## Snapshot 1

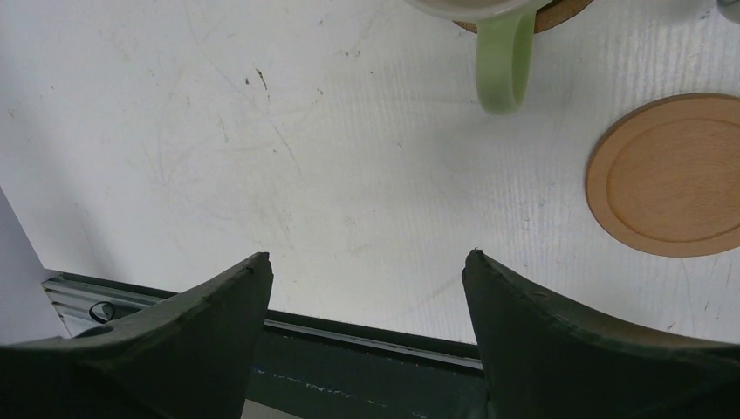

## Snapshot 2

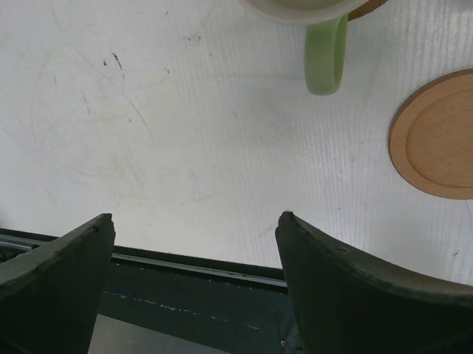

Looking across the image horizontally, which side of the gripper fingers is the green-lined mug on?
right
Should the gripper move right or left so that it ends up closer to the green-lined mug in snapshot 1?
right
